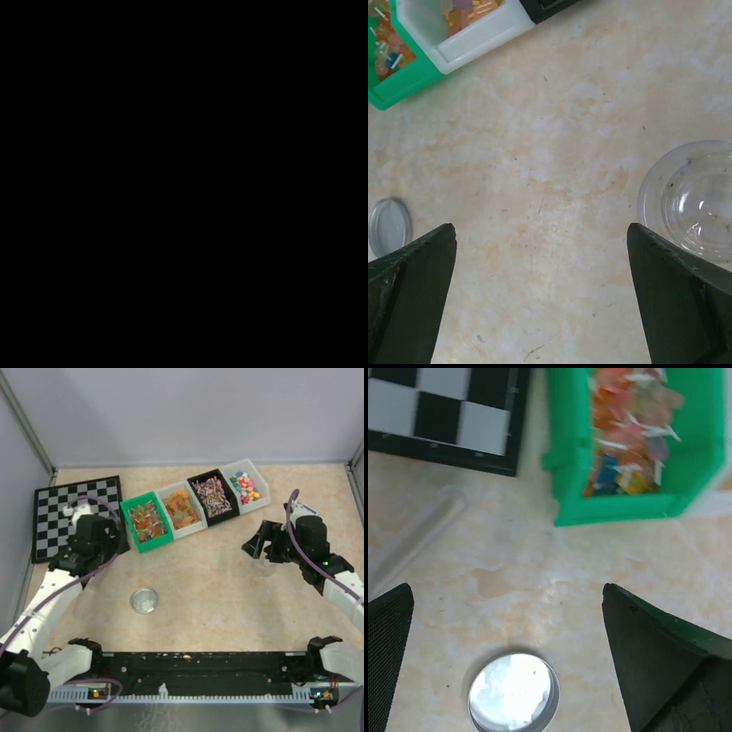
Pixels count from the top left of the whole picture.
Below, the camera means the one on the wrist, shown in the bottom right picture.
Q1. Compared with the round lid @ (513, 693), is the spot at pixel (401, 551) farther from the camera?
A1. nope

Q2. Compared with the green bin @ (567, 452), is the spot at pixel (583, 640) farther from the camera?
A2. yep

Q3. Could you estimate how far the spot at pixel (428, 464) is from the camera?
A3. Somewhere near 26.2 cm.

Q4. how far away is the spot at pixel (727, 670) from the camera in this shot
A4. About 7.0 cm.

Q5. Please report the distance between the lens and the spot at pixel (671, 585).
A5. Estimated at 35.5 cm.

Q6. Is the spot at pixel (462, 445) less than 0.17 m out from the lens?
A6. nope

